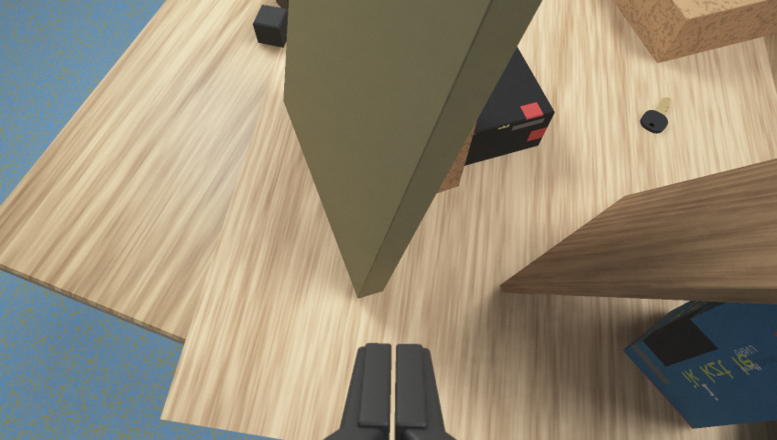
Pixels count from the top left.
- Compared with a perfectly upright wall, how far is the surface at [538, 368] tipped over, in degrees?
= 90
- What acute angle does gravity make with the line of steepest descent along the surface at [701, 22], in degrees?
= 0
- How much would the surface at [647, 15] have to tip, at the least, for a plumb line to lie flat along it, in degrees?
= 0
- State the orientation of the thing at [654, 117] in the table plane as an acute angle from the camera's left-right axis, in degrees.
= 52
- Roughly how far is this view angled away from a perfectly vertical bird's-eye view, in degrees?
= 26
